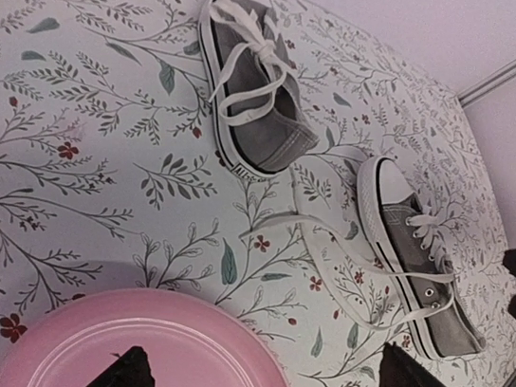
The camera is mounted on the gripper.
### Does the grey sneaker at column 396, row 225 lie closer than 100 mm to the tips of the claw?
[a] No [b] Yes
a

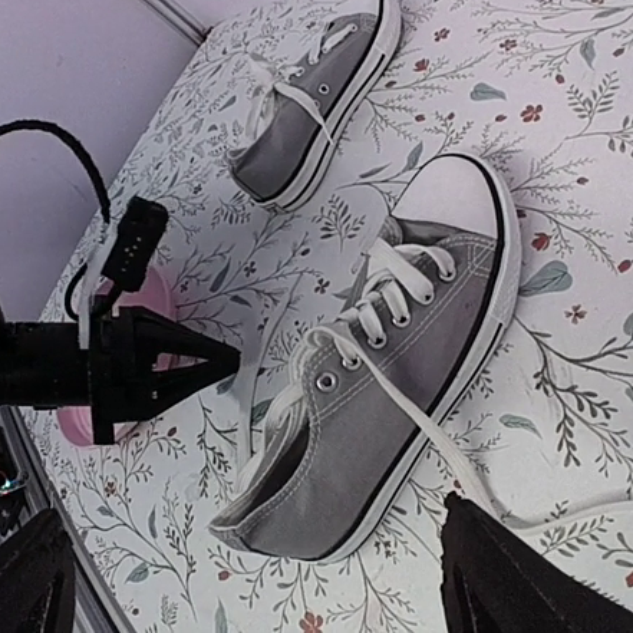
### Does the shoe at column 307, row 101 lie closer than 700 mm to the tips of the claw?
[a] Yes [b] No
a

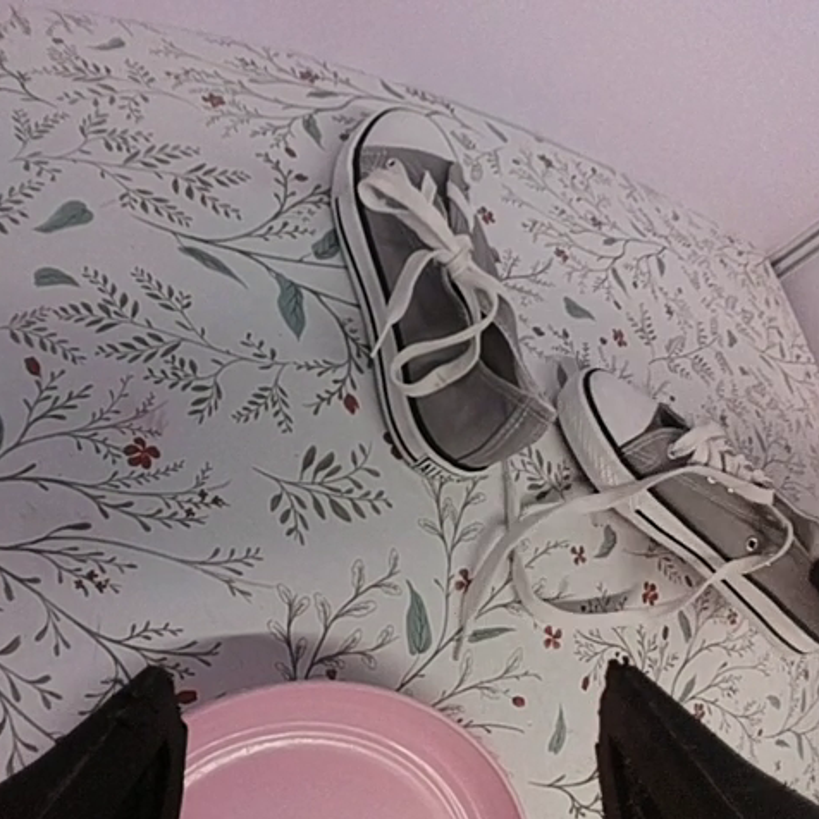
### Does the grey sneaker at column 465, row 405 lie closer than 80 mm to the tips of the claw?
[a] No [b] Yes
a

